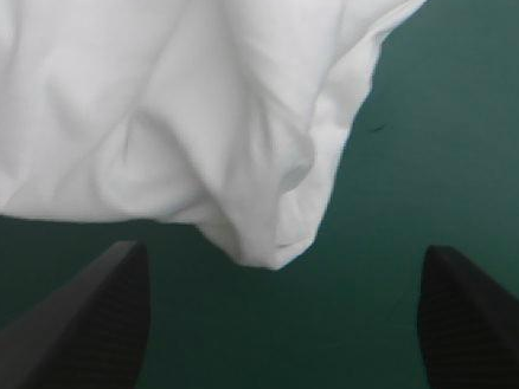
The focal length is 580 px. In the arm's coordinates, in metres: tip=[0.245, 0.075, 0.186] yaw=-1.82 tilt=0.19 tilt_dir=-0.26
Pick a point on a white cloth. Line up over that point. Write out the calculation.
White cloth: at (130, 46)
Going straight down, the gripper lands at: (281, 164)
Offset right in the image ≈ -0.057 m
Offset up in the image ≈ 0.045 m
Image right, in the arm's axes = (cos(yaw), sin(yaw)) = (cos(-1.82), sin(-1.82)) = (-0.247, -0.969)
Image up, in the arm's axes = (-sin(yaw), cos(yaw)) = (0.969, -0.247)
Move = offset right * image right + offset up * image up = -0.057 * (-0.247, -0.969) + 0.045 * (0.969, -0.247) = (0.058, 0.044) m
Target = tip + move = (0.245, 0.075) + (0.058, 0.044) = (0.303, 0.119) m
Distance to move = sqrt(0.058^2 + 0.044^2) = 0.073 m
Lined up already (within 0.02 m)? 0.073 >= 0.02, so no
